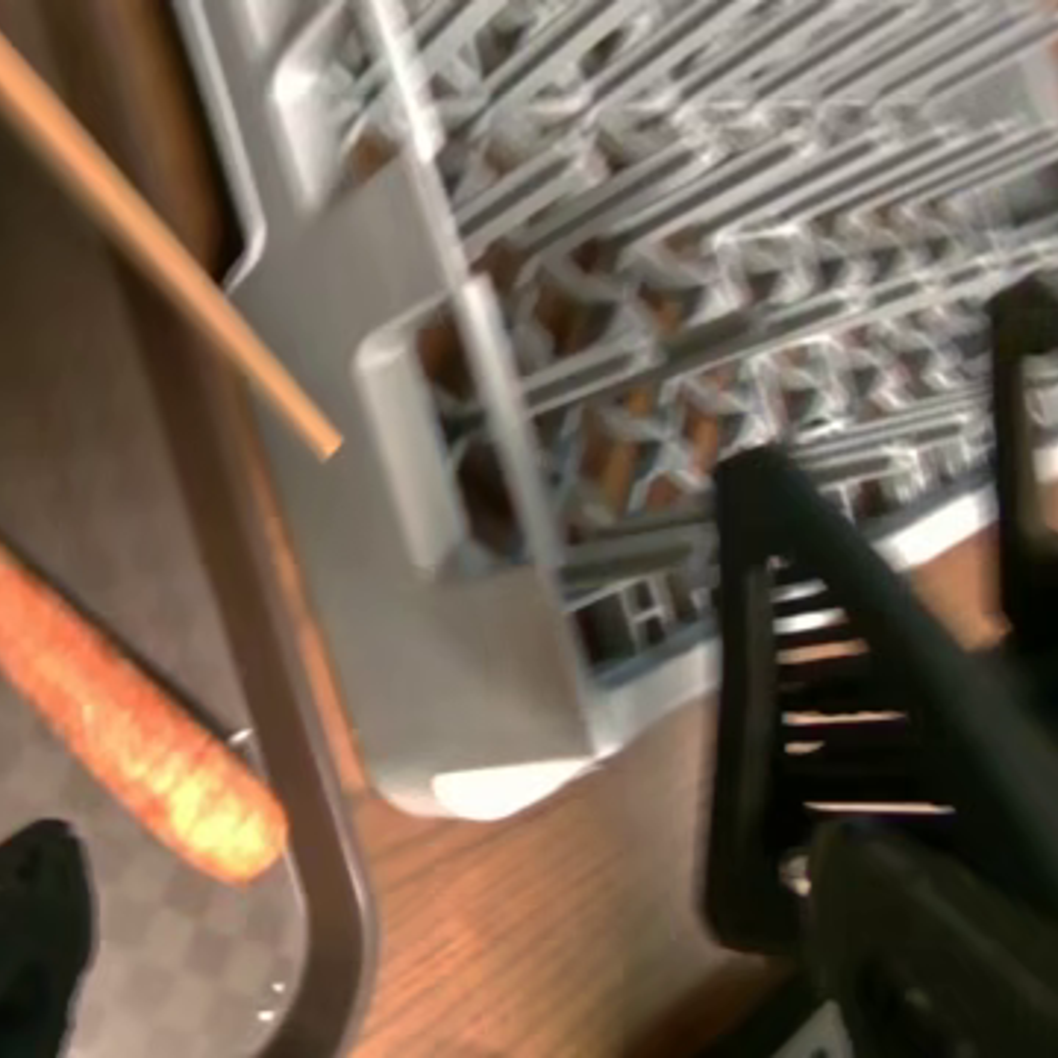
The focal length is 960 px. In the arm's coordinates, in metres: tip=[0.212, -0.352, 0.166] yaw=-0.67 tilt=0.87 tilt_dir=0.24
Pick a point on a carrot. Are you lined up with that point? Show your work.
Carrot: at (145, 747)
Spot straight below the gripper: (20, 772)
Error right in the image ≈ 0.021 m
Error up in the image ≈ 0.007 m
Image right, in the arm's axes = (cos(yaw), sin(yaw)) = (cos(-0.67), sin(-0.67)) = (0.784, -0.621)
Image up, in the arm's axes = (-sin(yaw), cos(yaw)) = (0.621, 0.784)
Move = error right × image right + error up × image up = 0.021 × (0.784, -0.621) + 0.007 × (0.621, 0.784) = (0.021, -0.008) m
Target = tip + move = (0.212, -0.352) + (0.021, -0.008) = (0.233, -0.360) m
Length of the move = √(0.021² + (-0.008)²) = 0.022 m
Lined up (within 0.02 m)? 0.022 ≥ 0.02, so no
